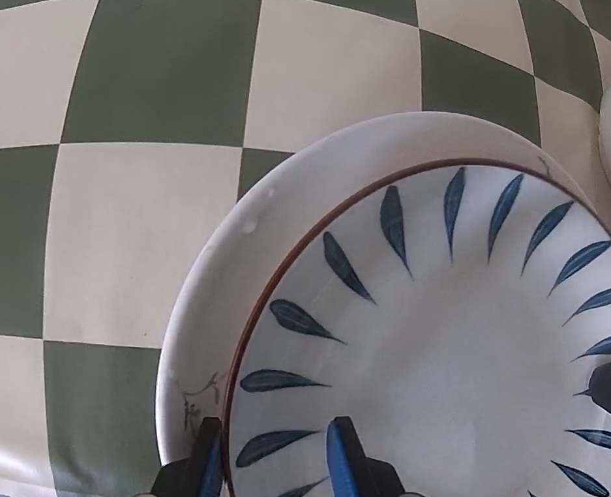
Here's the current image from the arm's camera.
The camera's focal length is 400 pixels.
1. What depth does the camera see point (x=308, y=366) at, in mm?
125
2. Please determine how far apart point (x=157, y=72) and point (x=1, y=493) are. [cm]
20.2
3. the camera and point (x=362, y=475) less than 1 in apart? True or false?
False
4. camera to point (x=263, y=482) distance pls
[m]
0.112
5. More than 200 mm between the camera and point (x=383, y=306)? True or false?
False
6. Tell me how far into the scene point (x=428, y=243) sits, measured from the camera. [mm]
136
